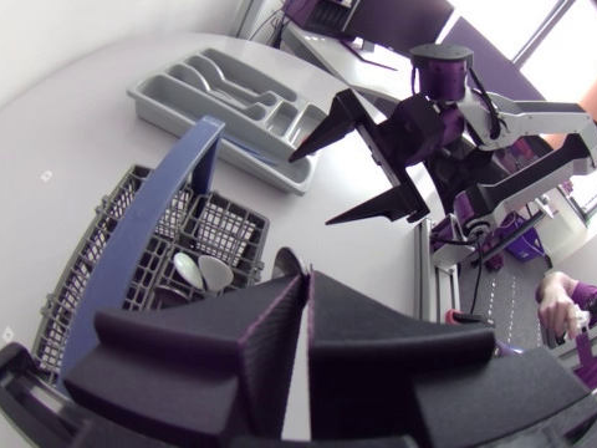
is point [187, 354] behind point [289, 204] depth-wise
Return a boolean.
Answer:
false
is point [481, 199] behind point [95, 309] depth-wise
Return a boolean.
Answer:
true
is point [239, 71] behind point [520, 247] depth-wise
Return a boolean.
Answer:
false
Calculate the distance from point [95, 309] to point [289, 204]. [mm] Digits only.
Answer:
381
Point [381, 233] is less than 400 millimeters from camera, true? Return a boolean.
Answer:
false
